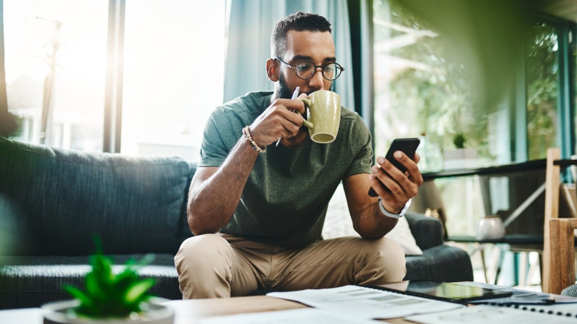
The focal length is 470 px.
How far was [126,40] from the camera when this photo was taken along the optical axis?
2.89 m

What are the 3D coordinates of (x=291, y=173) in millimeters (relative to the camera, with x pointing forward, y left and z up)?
(1460, -10, -36)

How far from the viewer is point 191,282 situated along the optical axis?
111 cm

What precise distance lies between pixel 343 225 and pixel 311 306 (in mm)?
1377

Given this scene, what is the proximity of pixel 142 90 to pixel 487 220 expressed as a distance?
2239 millimetres

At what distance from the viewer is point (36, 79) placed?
267 centimetres

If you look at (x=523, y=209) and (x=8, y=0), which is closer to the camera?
(x=8, y=0)

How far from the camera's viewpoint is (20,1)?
2.64 m

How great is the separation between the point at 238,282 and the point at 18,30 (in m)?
2.19

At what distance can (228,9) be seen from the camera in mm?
2799

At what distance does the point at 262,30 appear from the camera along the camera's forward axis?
9.31ft

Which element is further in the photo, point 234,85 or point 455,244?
point 455,244

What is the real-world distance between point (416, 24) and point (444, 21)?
26cm

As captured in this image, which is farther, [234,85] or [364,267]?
[234,85]

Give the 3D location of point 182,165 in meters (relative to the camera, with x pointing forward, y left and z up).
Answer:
(2.21, 0.50, -0.02)

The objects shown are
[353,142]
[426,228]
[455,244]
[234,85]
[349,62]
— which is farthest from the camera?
[455,244]

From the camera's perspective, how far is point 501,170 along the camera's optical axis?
2682mm

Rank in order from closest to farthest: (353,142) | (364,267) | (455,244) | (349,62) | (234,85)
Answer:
(364,267), (353,142), (234,85), (349,62), (455,244)

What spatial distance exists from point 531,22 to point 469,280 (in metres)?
2.91

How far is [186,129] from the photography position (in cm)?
304

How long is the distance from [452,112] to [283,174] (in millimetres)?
3096

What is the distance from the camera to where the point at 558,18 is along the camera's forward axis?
403 cm

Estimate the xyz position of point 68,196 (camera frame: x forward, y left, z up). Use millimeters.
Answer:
(1866, 877, -136)
